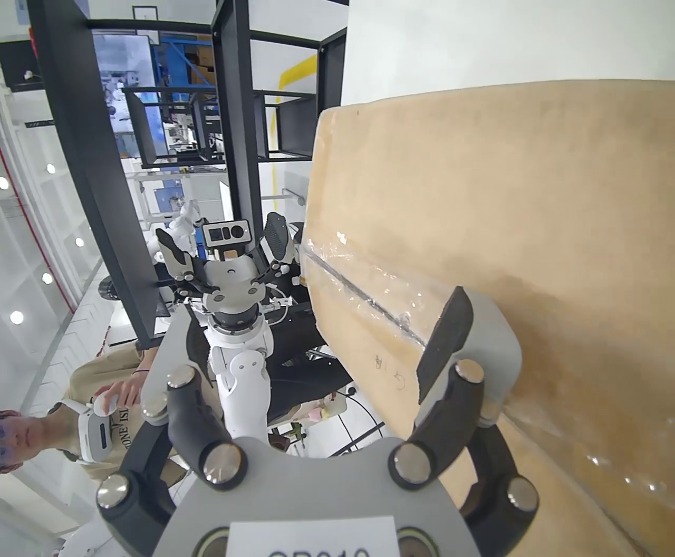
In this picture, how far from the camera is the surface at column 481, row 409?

The surface at column 481, row 409 sits about 6.6 centimeters away.

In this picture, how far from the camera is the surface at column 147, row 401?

The surface at column 147, row 401 sits about 7.4 centimeters away.

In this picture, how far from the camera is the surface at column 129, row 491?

The surface at column 129, row 491 sits about 5.5 centimeters away.

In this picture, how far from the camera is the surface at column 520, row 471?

The surface at column 520, row 471 sits about 10.4 centimeters away.

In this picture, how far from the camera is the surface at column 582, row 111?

The surface at column 582, row 111 sits about 6.8 centimeters away.

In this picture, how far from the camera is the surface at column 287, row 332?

The surface at column 287, row 332 sits about 99.0 centimeters away.

